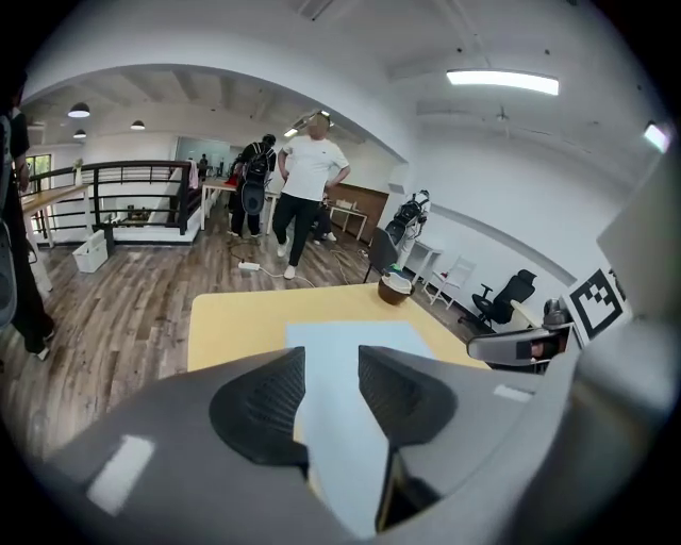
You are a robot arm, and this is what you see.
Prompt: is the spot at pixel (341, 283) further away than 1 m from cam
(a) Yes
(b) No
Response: a

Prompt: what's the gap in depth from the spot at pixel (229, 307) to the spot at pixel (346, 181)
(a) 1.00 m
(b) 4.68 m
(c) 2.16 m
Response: b

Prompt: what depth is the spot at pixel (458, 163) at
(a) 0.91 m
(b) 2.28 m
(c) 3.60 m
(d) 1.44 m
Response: b

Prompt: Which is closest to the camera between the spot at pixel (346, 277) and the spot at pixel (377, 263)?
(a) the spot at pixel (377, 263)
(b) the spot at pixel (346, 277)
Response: a

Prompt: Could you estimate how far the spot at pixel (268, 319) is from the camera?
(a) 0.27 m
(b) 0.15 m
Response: a

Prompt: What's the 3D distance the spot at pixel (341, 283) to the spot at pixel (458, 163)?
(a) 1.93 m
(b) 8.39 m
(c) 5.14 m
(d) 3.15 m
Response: d

